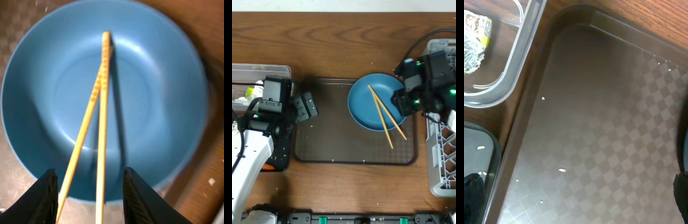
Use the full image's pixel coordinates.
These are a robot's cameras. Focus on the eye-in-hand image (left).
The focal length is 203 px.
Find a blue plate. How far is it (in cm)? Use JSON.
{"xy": [155, 124], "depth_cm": 22.3}
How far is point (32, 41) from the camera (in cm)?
21.8
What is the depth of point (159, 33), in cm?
20.0
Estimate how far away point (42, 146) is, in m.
0.23
